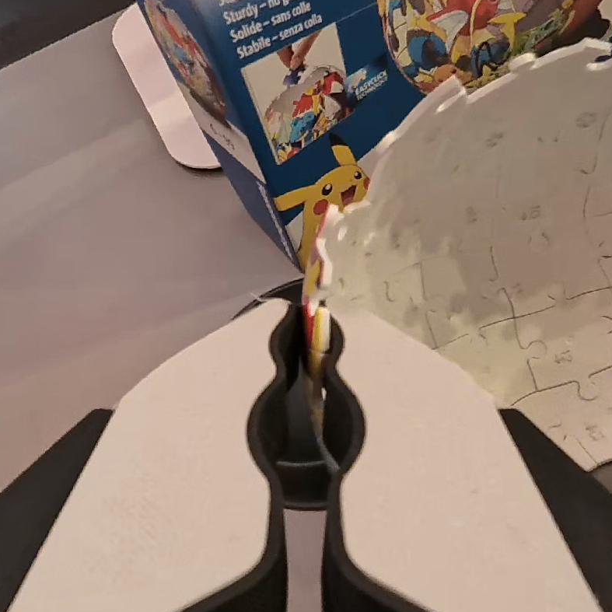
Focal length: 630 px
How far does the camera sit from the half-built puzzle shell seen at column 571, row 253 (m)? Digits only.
0.177
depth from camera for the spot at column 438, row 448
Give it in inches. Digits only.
3.4
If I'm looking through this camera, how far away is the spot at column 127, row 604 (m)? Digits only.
0.064
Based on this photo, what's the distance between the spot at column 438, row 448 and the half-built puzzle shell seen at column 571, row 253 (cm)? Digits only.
11.3
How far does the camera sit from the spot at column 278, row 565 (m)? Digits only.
0.070
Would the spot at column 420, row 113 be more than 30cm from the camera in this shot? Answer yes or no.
No.
